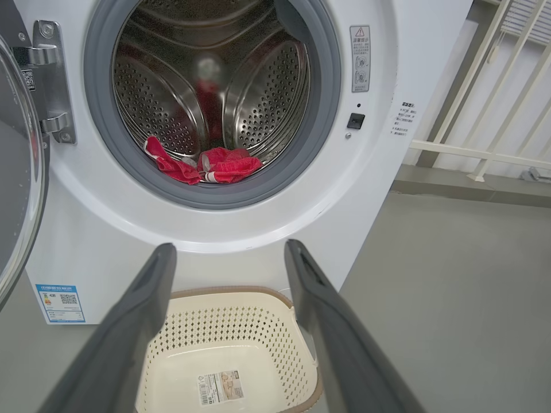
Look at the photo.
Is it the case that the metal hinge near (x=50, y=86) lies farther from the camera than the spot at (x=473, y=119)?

no

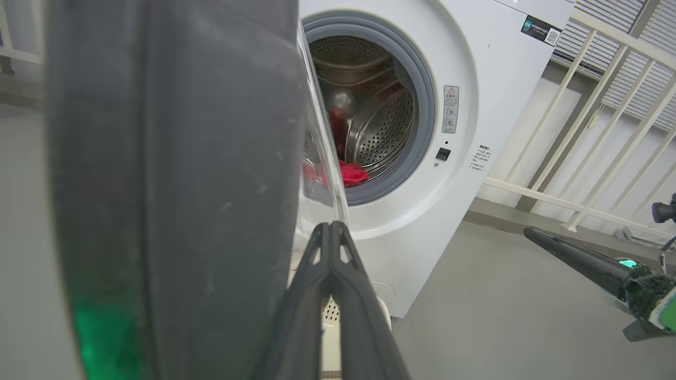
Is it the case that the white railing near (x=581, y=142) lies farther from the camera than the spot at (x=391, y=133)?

yes

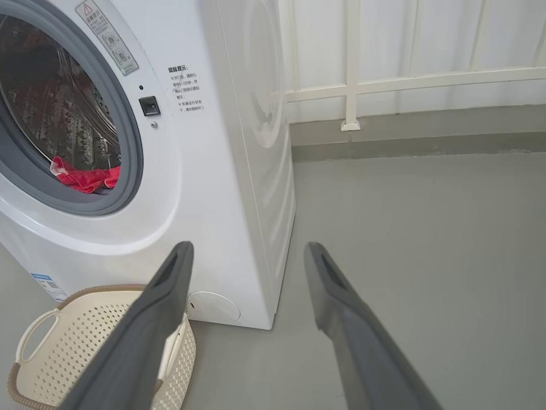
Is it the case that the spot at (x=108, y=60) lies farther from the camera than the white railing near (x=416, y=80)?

no

